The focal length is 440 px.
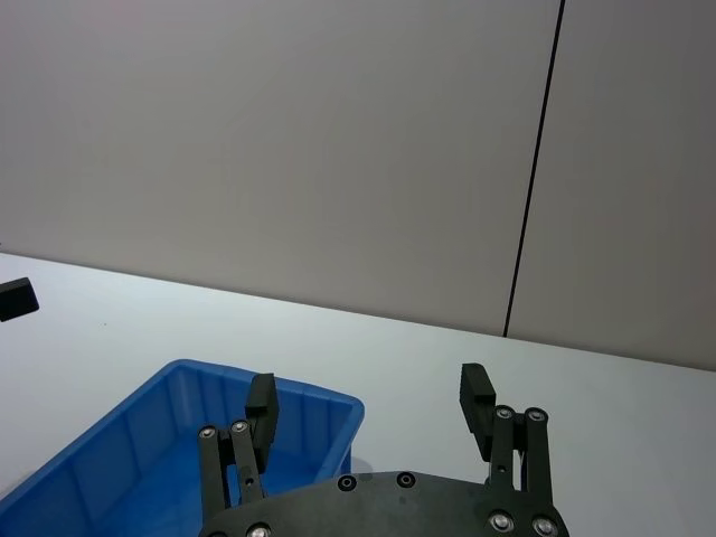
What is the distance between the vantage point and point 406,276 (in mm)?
586

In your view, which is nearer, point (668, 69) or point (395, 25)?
point (668, 69)

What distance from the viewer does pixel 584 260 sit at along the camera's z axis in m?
0.51

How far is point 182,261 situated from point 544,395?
21.15 inches

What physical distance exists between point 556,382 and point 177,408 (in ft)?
1.28

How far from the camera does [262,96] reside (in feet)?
1.82

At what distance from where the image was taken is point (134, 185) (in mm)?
653

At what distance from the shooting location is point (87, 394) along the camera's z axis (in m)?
0.45

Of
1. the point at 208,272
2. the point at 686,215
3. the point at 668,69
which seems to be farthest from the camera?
the point at 208,272

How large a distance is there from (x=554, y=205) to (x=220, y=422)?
16.45 inches

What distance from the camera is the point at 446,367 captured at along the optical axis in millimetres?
507

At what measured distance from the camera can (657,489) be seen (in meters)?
0.36

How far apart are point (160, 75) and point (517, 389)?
0.59 m

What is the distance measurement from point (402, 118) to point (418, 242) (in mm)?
153

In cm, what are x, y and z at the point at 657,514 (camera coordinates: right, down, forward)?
(23.4, 19.0, 33.9)

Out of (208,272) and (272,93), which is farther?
(208,272)

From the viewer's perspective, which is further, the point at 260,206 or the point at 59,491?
the point at 260,206

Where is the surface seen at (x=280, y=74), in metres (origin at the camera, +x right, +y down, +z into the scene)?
(-0.093, -0.239, 0.537)

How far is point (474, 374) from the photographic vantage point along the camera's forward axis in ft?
0.53

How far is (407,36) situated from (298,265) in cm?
32.3

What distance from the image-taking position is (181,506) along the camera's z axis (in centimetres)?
33.2

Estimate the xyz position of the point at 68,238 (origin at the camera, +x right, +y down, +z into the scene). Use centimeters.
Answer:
(-48.4, -5.1, 73.6)

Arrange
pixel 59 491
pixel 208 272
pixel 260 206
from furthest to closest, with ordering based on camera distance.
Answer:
1. pixel 208 272
2. pixel 260 206
3. pixel 59 491
